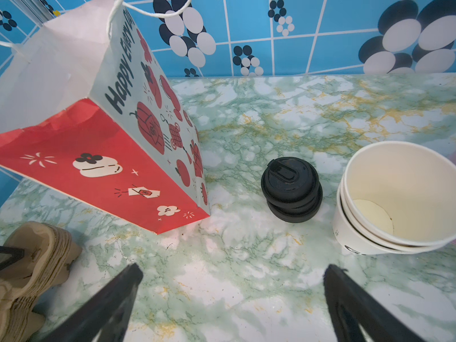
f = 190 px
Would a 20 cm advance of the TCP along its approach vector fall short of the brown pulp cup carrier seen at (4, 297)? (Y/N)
N
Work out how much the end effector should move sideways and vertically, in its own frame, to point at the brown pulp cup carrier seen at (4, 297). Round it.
Move 13 in left and 8 in down.
